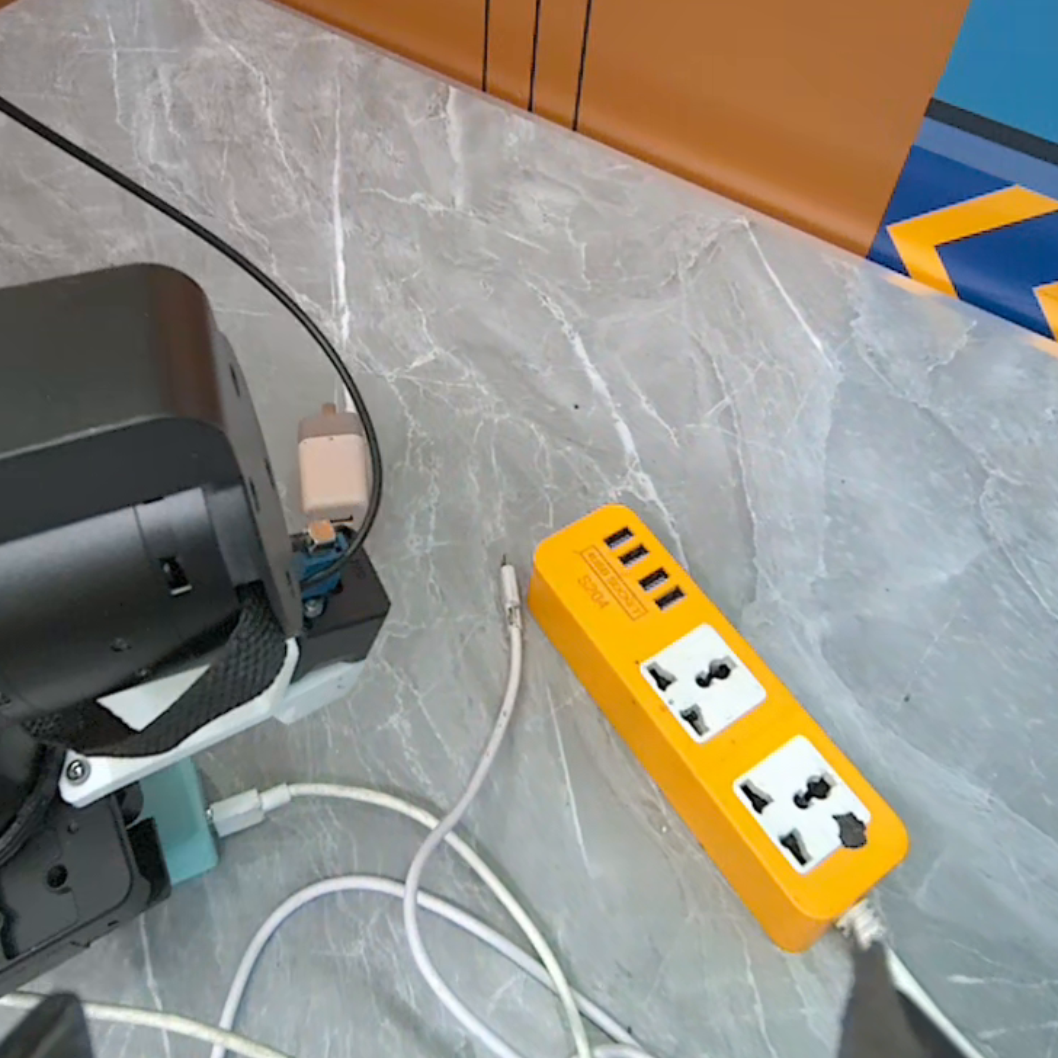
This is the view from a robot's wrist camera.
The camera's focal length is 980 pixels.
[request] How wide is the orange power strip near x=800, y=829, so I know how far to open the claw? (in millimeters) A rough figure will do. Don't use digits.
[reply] fifty-five millimetres
